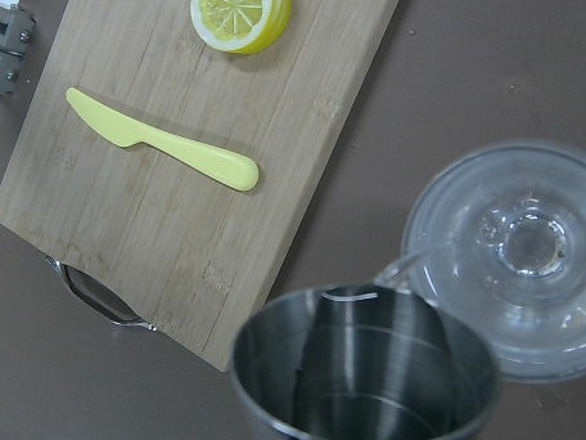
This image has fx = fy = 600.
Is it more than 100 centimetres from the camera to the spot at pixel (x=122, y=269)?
No.
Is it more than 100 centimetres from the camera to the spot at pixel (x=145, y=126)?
No.
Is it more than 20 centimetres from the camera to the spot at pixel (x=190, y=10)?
Yes.
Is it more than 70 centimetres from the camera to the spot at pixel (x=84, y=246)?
No.
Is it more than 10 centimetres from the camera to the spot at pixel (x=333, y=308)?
Yes.
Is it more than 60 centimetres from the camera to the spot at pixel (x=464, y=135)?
No.
